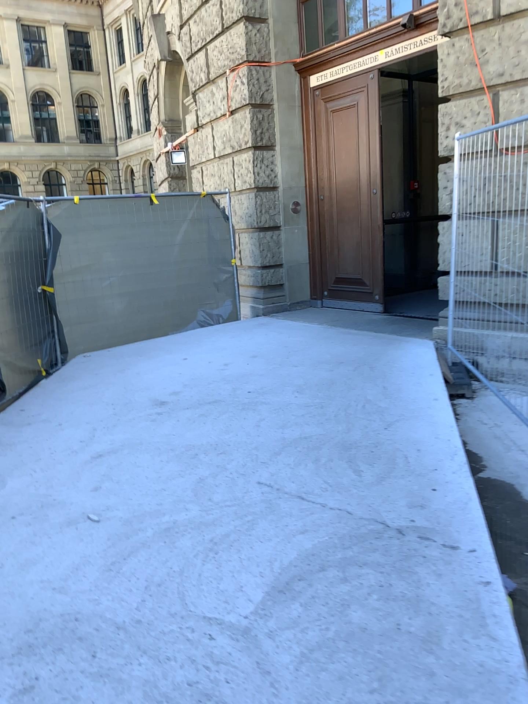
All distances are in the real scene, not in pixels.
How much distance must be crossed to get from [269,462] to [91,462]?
112 cm

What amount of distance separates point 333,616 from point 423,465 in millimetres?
1308

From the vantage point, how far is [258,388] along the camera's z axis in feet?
15.8

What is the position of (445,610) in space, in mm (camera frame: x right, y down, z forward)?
(662, 956, 2160)

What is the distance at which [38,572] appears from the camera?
101 inches

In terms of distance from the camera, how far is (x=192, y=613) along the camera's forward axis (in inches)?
88.0

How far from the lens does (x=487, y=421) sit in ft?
14.1

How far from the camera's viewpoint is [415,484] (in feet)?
10.0

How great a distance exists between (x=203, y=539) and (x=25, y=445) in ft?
6.24

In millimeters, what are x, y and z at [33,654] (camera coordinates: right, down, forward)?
(-822, 1079, 2084)

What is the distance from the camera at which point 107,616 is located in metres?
2.25

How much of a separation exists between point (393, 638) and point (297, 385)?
9.32ft

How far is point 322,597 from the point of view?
2273mm

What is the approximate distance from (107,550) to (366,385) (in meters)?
2.53

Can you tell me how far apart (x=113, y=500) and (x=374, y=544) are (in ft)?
4.62

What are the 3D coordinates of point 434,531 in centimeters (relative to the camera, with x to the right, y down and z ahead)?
(76, 81, 264)

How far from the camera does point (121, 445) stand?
386 cm

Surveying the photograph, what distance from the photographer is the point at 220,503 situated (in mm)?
3025
